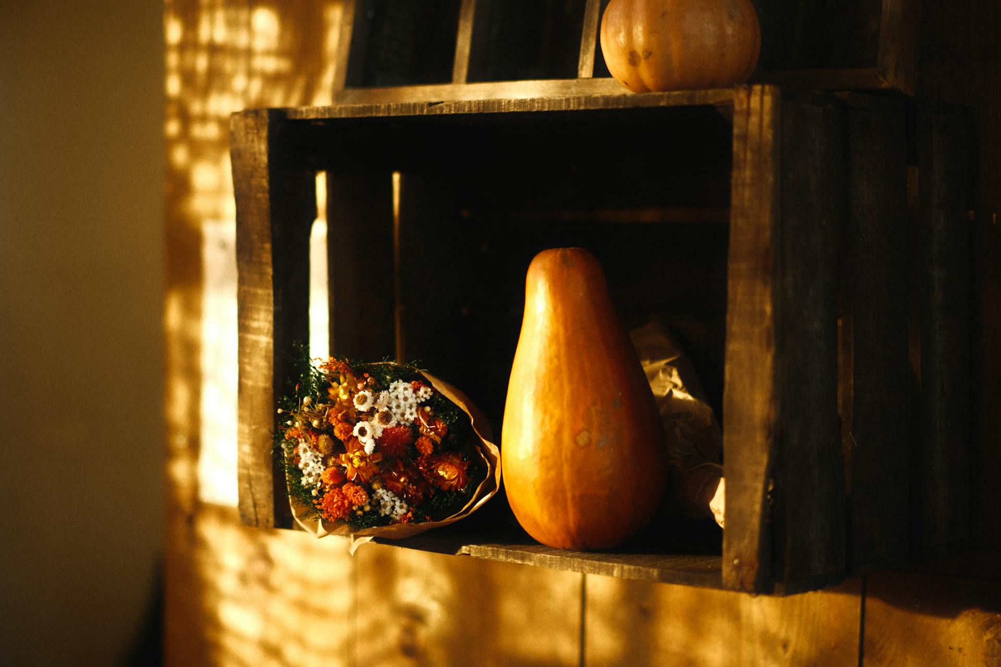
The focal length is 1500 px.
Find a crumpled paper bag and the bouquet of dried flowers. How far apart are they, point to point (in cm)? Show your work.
Crumpled paper bag: at (683, 425), depth: about 130.3 cm
Bouquet of dried flowers: at (381, 450), depth: about 123.1 cm
Offset in the image plane: about 25.6 cm
Depth offset = 130.3 - 123.1 = 7.2 cm
Total distance = sqrt(offset in the image plane^2 + depth offset^2) = sqrt(25.6^2 + 7.2^2) = 26.6 cm
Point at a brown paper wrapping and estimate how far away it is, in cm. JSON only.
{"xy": [422, 527], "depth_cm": 121.9}
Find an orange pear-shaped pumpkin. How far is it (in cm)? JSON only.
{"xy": [578, 413], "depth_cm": 116.5}
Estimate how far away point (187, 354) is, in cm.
169.5
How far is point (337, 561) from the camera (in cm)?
162.1
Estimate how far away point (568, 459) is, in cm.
116.0
